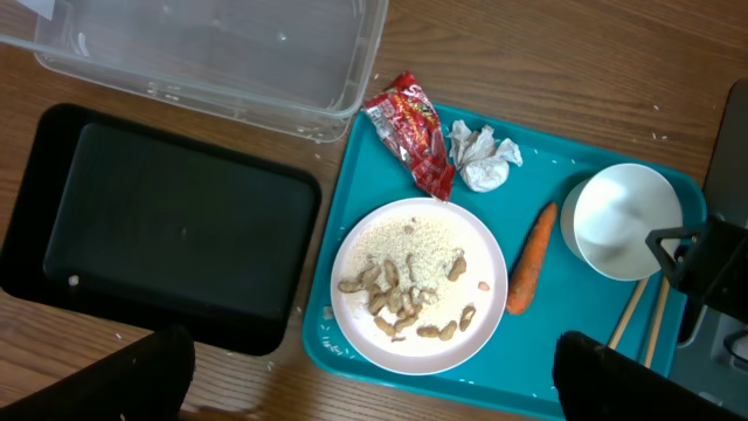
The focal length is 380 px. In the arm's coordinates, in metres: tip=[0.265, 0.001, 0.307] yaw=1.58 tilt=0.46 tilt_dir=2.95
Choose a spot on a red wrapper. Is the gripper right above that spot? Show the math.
Red wrapper: pixel (401, 111)
Going straight down, the gripper lands at: (345, 243)
Gap right in the image ≈ 0.055 m
Gap up in the image ≈ 0.134 m
Image right, in the arm's axes = (cos(yaw), sin(yaw)) = (cos(1.58), sin(1.58)) = (-0.009, 1.000)
Image up, in the arm's axes = (-sin(yaw), cos(yaw)) = (-1.000, -0.009)
Move = gap right × image right + gap up × image up = 0.055 × (-0.009, 1.000) + 0.134 × (-1.000, -0.009) = (-0.134, 0.054) m
Target = tip + move = (0.265, 0.001) + (-0.134, 0.054) = (0.131, 0.055) m
Length of the move = √((-0.134)² + 0.054²) = 0.144 m
Lined up (within 0.02 m)? 0.144 ≥ 0.02, so no
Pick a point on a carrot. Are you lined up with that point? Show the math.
Carrot: pixel (526, 275)
Going straight down, the gripper lands at: (345, 243)
Gap right in the image ≈ 0.190 m
Gap up in the image ≈ -0.034 m
Image right, in the arm's axes = (cos(yaw), sin(yaw)) = (cos(1.58), sin(1.58)) = (-0.009, 1.000)
Image up, in the arm's axes = (-sin(yaw), cos(yaw)) = (-1.000, -0.009)
Move = gap right × image right + gap up × image up = 0.190 × (-0.009, 1.000) + (-0.034) × (-1.000, -0.009) = (0.032, 0.190) m
Target = tip + move = (0.265, 0.001) + (0.032, 0.190) = (0.297, 0.191) m
Length of the move = √(0.032² + 0.190²) = 0.193 m
Lined up (within 0.02 m)? 0.193 ≥ 0.02, so no
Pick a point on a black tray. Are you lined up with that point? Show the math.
Black tray: pixel (159, 229)
Going straight down, the gripper lands at: (345, 243)
Gap right in the image ≈ -0.194 m
Gap up in the image ≈ 0.013 m
Image right, in the arm's axes = (cos(yaw), sin(yaw)) = (cos(1.58), sin(1.58)) = (-0.009, 1.000)
Image up, in the arm's axes = (-sin(yaw), cos(yaw)) = (-1.000, -0.009)
Move = gap right × image right + gap up × image up = -0.194 × (-0.009, 1.000) + 0.013 × (-1.000, -0.009) = (-0.011, -0.194) m
Target = tip + move = (0.265, 0.001) + (-0.011, -0.194) = (0.254, -0.193) m
Length of the move = √((-0.011)² + (-0.194)²) = 0.194 m
Lined up (within 0.02 m)? 0.194 ≥ 0.02, so no
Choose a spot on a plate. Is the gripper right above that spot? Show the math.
Plate: pixel (418, 356)
Going straight down, the gripper lands at: (345, 243)
Gap right in the image ≈ 0.080 m
Gap up in the image ≈ -0.122 m
Image right, in the arm's axes = (cos(yaw), sin(yaw)) = (cos(1.58), sin(1.58)) = (-0.009, 1.000)
Image up, in the arm's axes = (-sin(yaw), cos(yaw)) = (-1.000, -0.009)
Move = gap right × image right + gap up × image up = 0.080 × (-0.009, 1.000) + (-0.122) × (-1.000, -0.009) = (0.121, 0.081) m
Target = tip + move = (0.265, 0.001) + (0.121, 0.081) = (0.386, 0.082) m
Length of the move = √(0.121² + 0.081²) = 0.146 m
Lined up (within 0.02 m)? 0.146 ≥ 0.02, so no
